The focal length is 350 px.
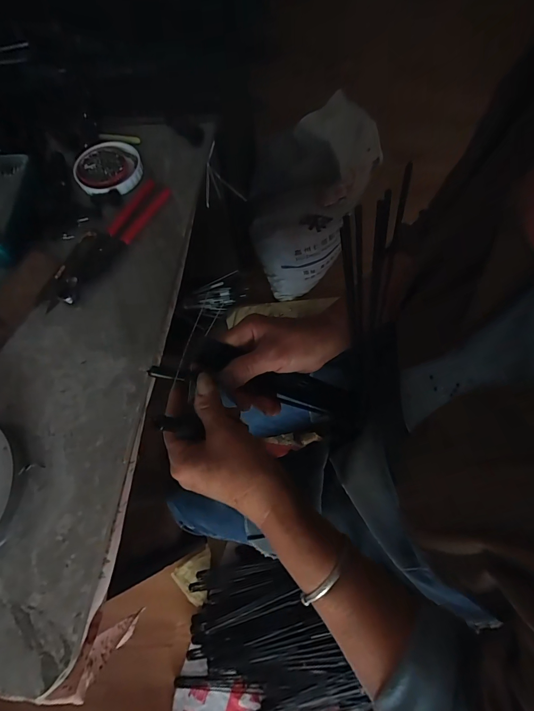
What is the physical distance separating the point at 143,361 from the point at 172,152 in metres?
0.323

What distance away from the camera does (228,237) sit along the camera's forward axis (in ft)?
3.548

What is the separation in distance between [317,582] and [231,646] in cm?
80.2

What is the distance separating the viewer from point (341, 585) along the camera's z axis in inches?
9.64

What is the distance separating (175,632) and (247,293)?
104.1 cm

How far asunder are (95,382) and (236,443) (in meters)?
0.192

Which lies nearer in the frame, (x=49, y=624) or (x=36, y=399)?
(x=49, y=624)

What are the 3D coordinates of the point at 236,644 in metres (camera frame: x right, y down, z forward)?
(-0.071, 0.685, 0.835)

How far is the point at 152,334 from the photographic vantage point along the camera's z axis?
40.1 cm

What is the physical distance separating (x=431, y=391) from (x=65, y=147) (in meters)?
0.588

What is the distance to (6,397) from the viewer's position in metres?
0.375

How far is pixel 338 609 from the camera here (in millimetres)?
239

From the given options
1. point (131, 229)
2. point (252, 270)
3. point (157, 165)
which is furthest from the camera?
point (252, 270)

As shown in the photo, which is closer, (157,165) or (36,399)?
(36,399)

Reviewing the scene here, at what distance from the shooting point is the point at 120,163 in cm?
48.3

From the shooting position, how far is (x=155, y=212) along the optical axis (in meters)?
0.448

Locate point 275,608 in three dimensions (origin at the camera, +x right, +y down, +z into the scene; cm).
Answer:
(2.1, 61.8, 85.9)

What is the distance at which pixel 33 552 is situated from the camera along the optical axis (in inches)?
12.46

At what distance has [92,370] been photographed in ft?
1.245

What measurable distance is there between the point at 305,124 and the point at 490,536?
0.876m

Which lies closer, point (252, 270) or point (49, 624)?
point (49, 624)

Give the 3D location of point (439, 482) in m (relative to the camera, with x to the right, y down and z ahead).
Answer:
(0.116, 0.086, 0.237)

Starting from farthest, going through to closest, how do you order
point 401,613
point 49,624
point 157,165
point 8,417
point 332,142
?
point 332,142, point 157,165, point 8,417, point 49,624, point 401,613
